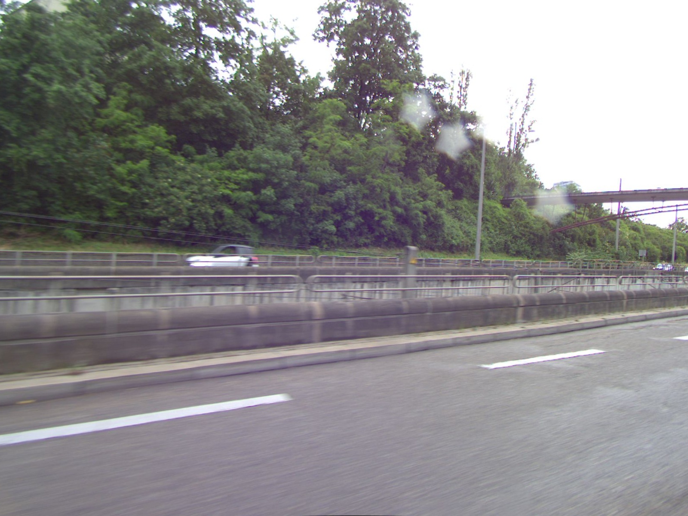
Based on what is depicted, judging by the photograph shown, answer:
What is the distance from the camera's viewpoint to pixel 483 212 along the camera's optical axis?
42.2 metres

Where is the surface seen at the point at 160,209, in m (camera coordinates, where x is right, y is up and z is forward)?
(-9.61, 2.45, 22.48)

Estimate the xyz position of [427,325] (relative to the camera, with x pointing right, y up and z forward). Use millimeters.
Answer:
(1574, -1233, 7955)

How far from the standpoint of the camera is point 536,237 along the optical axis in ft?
139

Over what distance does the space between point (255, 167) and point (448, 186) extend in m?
24.7

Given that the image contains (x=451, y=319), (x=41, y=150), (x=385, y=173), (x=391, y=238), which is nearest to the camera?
(x=451, y=319)

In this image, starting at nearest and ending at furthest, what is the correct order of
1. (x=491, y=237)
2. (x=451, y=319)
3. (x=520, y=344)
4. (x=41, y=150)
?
(x=520, y=344)
(x=451, y=319)
(x=41, y=150)
(x=491, y=237)

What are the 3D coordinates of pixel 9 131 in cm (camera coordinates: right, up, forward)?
(-1491, 541, 1933)

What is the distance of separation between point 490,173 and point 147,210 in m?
37.5

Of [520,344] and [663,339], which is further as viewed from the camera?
[663,339]

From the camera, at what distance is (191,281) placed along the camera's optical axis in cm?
1435

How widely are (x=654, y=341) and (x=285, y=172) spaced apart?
21.5 metres

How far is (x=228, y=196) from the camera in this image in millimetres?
26305

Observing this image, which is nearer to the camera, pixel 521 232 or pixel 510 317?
pixel 510 317

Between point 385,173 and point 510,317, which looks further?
point 385,173

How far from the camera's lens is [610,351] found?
23.3 ft

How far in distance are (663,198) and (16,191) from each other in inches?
1916

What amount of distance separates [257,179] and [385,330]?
20326 millimetres

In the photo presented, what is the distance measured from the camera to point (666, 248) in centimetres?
7611

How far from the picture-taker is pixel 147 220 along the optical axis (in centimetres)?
2306

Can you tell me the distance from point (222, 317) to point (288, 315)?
0.98 metres

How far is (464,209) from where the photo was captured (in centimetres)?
4256

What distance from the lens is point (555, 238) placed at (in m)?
47.5
